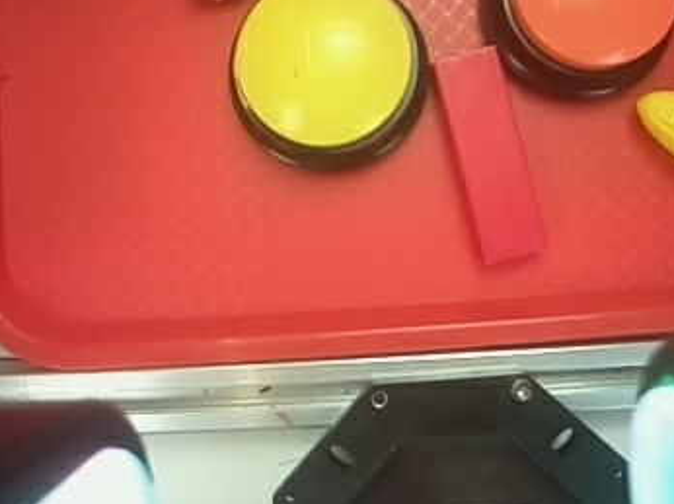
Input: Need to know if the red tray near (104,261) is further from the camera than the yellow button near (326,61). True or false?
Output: True
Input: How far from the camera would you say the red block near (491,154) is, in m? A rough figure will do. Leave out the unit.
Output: 0.27
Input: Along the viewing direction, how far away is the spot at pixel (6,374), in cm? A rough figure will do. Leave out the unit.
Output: 31
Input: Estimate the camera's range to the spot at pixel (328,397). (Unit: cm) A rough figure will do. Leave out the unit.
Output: 29
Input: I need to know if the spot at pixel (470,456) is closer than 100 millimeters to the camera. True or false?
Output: False
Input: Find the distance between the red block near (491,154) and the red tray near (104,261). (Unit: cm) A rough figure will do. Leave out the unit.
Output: 18
